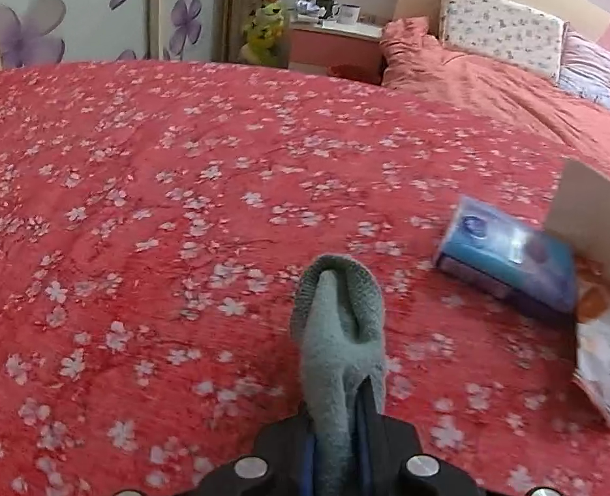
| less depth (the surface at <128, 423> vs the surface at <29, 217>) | surface at <128, 423> |
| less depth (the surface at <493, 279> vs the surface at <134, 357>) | surface at <134, 357> |
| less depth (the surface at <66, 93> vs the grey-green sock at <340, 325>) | grey-green sock at <340, 325> |
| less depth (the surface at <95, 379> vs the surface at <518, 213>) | surface at <95, 379> |
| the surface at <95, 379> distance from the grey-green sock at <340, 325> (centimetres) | 9.2 |
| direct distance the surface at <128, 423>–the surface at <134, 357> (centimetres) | 2.6 |
